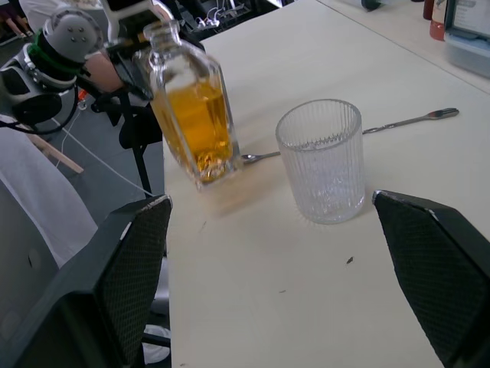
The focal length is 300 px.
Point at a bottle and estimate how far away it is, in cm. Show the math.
Pixel: (187, 80)
Endpoints: (171, 21), (207, 184)
Size in pixels = √((207 − 171)² + (184 − 21)²) = 167 px
Actual size ≈ 15.0 cm
Distance from the camera = focal length × actual size ÷ size in pixels = 300 × 15.0 ÷ 167 = 26.9 cm
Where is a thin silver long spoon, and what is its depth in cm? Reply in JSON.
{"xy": [446, 113], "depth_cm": 33.0}
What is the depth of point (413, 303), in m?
0.082
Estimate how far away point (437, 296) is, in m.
0.071
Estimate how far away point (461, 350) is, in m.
0.065
